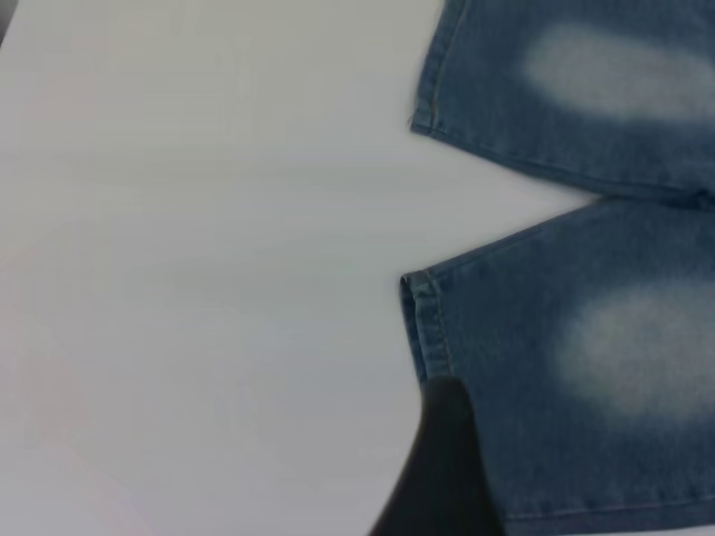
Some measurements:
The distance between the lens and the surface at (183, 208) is 537 millimetres.
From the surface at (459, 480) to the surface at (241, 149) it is 500 millimetres.
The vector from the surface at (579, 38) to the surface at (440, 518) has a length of 599 millimetres.
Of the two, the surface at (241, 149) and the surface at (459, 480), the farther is the surface at (241, 149).
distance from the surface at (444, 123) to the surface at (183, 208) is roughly 221 millimetres
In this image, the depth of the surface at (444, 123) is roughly 565 millimetres.
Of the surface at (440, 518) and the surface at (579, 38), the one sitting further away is the surface at (579, 38).
